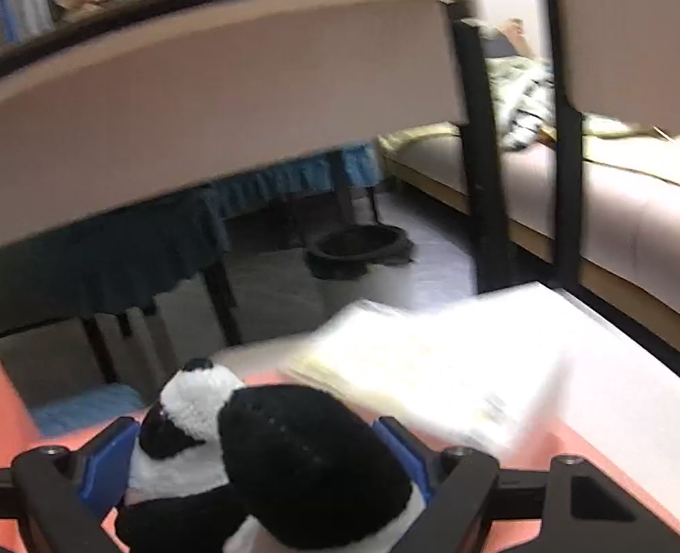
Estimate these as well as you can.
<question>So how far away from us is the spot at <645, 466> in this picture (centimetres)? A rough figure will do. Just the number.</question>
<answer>30</answer>
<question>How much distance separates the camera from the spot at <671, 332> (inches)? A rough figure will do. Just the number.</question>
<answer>33</answer>
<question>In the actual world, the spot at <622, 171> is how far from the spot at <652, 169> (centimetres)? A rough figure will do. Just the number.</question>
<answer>8</answer>
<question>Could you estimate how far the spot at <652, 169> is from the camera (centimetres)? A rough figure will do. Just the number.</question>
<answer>100</answer>
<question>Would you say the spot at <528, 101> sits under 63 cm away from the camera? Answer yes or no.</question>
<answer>no</answer>
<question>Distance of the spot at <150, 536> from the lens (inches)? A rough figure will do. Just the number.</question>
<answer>4</answer>
